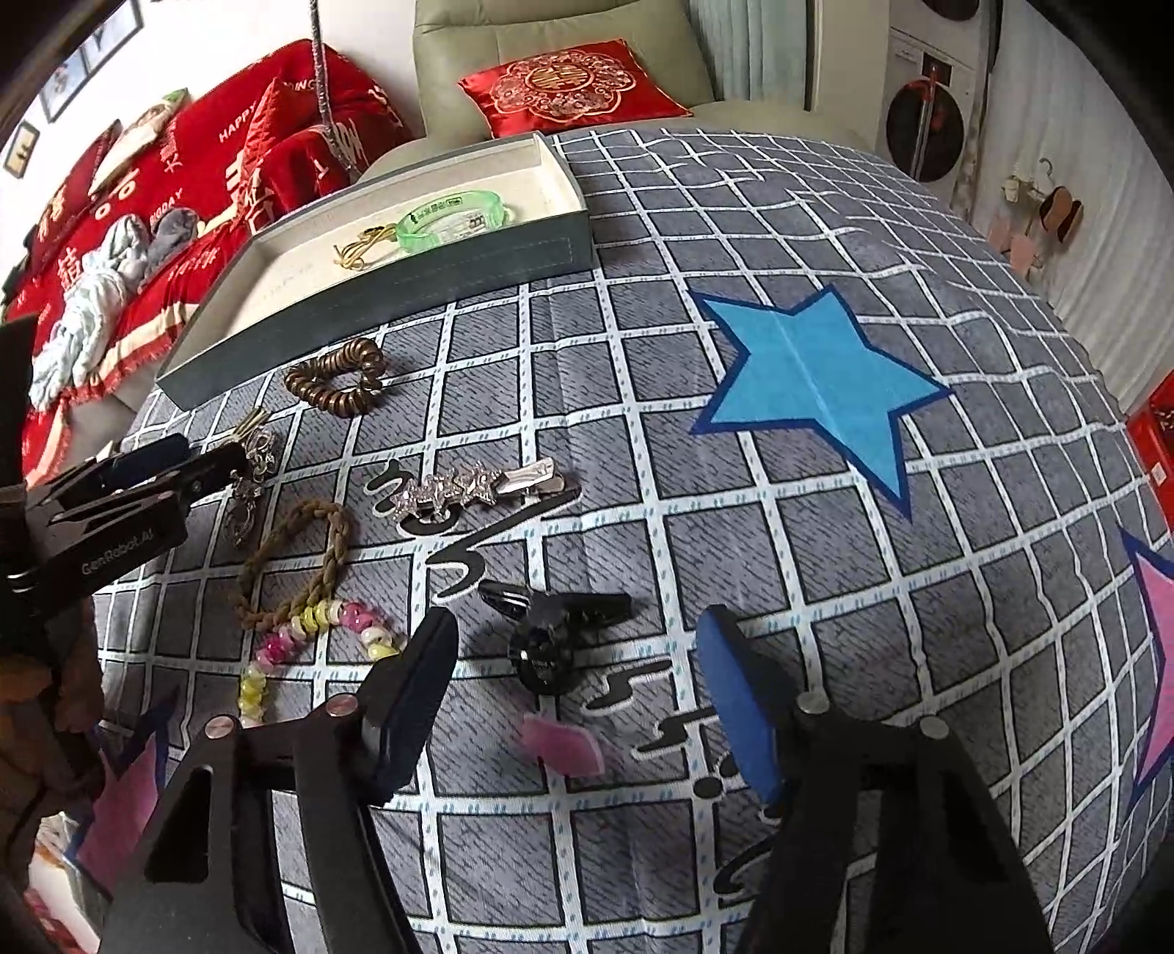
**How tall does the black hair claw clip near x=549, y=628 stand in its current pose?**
around 1.6 cm

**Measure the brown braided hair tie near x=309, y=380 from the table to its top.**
around 1.9 cm

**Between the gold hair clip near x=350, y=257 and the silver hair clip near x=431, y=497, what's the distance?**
around 23.6 cm

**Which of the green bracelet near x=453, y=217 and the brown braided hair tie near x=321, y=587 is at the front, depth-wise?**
the brown braided hair tie

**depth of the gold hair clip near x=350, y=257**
around 26.2 cm

